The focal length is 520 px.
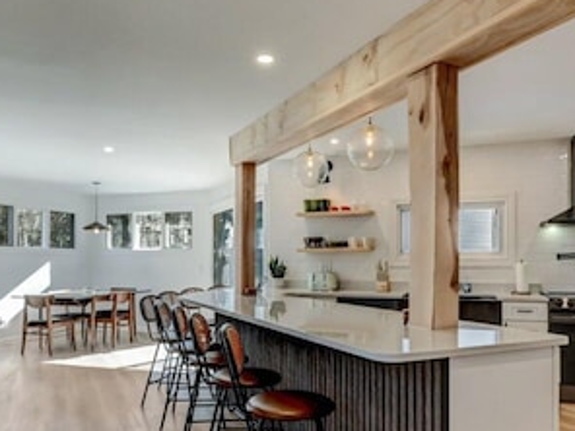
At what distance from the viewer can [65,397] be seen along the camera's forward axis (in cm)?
465

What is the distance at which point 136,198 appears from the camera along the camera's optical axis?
972cm

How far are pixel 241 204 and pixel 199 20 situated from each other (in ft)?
8.26

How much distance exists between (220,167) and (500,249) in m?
3.69

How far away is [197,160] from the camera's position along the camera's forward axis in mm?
6609

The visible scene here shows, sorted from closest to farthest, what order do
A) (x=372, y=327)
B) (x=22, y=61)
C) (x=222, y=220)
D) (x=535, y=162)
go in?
1. (x=372, y=327)
2. (x=22, y=61)
3. (x=535, y=162)
4. (x=222, y=220)

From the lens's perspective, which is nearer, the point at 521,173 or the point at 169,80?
the point at 169,80

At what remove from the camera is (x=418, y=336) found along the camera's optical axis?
2214 millimetres

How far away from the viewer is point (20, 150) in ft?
20.2

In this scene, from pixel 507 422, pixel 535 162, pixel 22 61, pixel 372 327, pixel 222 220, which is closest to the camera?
pixel 507 422

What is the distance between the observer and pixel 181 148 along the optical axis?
5.93 m

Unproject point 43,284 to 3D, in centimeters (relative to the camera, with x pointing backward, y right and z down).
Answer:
(-891, -420, 123)

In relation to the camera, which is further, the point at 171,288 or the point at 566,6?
the point at 171,288

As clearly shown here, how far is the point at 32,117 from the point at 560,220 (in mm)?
4964

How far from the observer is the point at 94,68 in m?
3.48

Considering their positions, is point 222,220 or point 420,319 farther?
point 222,220

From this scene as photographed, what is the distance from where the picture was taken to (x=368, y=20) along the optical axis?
2774mm

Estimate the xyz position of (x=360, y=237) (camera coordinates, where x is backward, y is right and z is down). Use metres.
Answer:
(-5.85, 0.82, 0.28)

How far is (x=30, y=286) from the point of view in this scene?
344 inches

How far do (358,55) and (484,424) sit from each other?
84.4 inches

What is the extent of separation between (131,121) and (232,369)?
309 centimetres

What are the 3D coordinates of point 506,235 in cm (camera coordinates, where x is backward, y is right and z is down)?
(-536, 225, 23)

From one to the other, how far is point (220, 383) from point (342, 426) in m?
0.70
